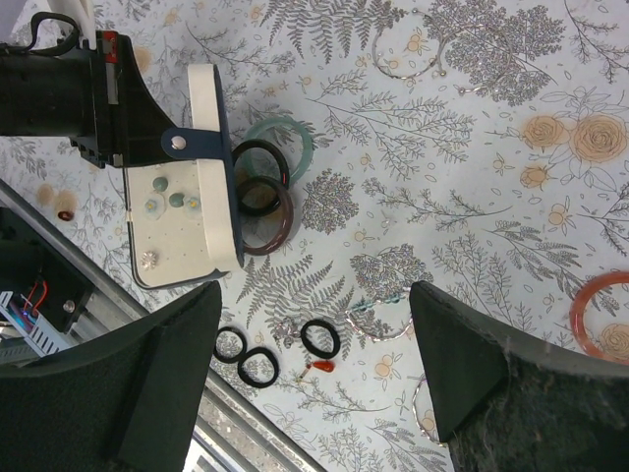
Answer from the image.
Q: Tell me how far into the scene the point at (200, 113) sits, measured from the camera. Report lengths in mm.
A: 278
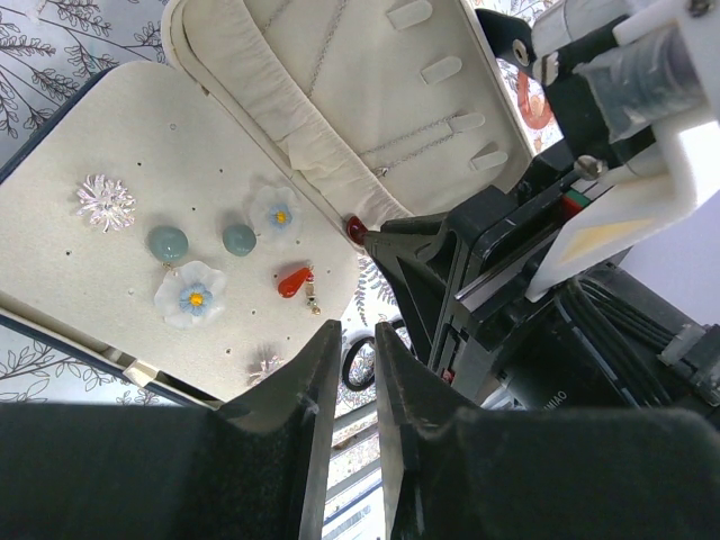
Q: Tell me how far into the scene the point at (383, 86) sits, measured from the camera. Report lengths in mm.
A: 185
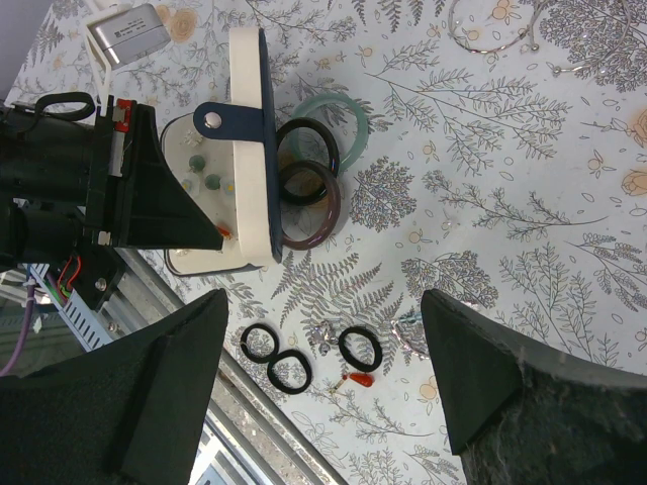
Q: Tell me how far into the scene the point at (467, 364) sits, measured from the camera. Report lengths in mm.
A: 102
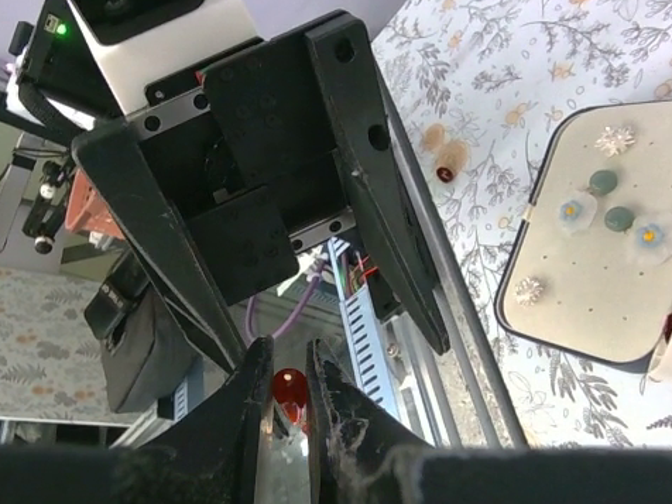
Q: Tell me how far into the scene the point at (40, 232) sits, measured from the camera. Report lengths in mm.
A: 1428
